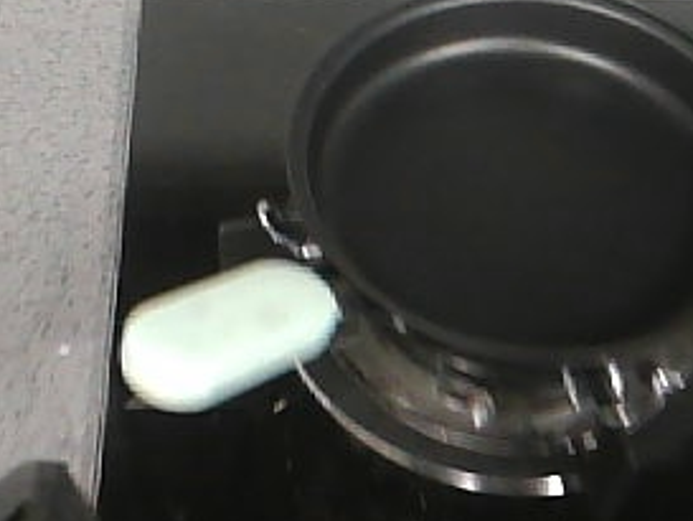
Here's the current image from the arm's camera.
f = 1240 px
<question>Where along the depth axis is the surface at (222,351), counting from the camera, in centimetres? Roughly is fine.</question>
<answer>Roughly 32 cm.</answer>
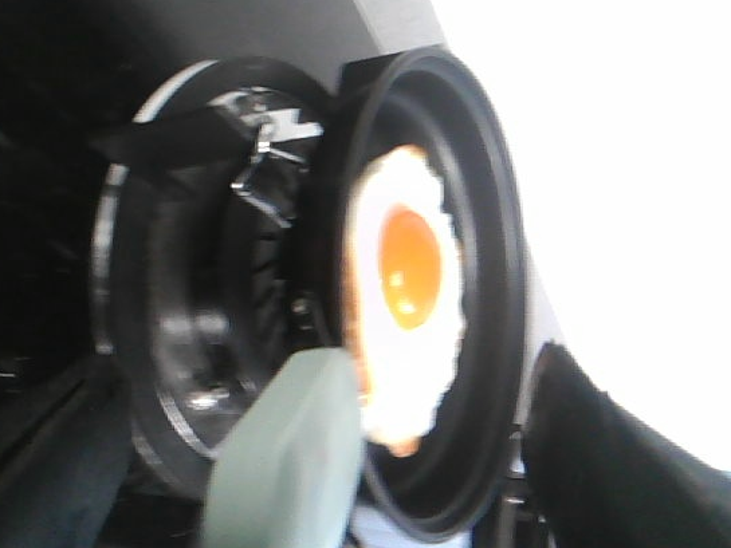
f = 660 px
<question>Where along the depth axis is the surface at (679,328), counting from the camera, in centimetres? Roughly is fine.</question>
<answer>Roughly 75 cm.</answer>
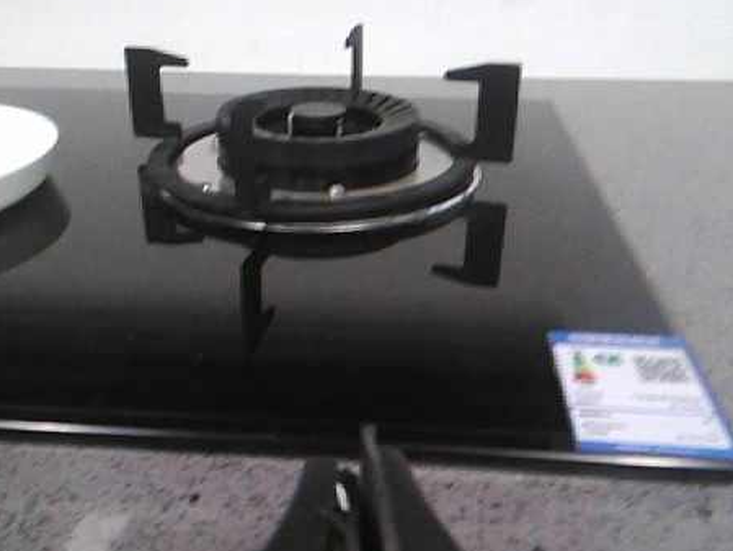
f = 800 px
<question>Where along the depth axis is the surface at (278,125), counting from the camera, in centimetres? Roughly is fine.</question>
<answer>Roughly 44 cm.</answer>
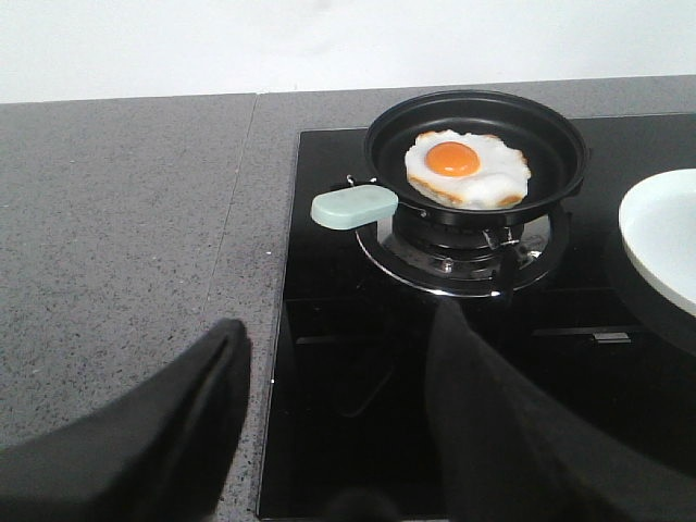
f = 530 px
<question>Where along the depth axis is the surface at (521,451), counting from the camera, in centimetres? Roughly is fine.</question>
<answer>Roughly 8 cm.</answer>
